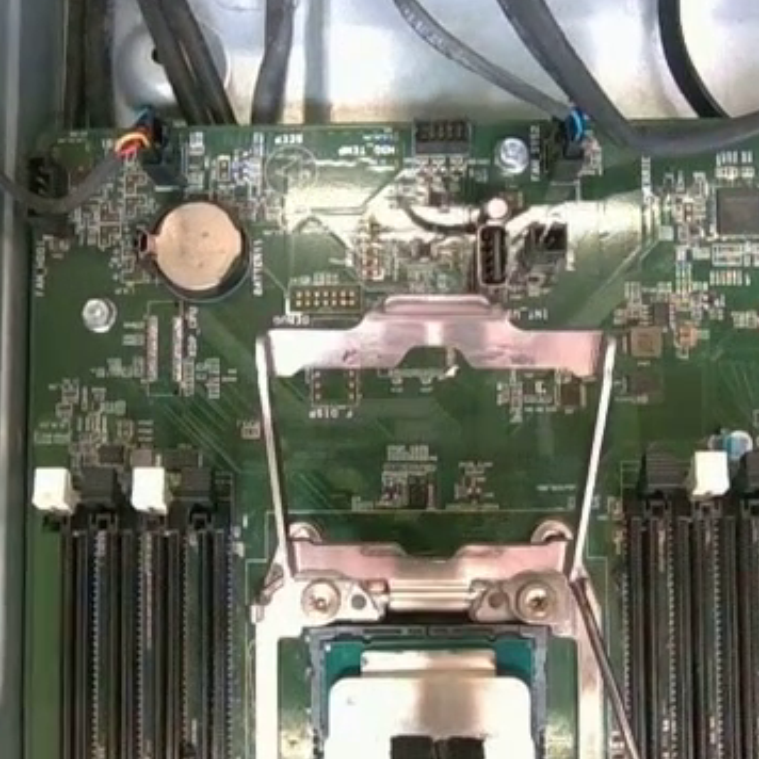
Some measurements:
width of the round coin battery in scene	2.0 cm
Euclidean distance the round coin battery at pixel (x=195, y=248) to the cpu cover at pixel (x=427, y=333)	5.5 cm
